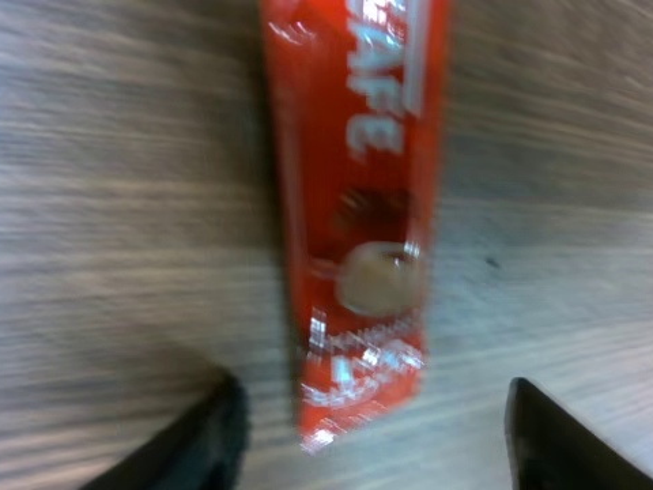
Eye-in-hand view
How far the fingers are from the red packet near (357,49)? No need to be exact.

3 inches

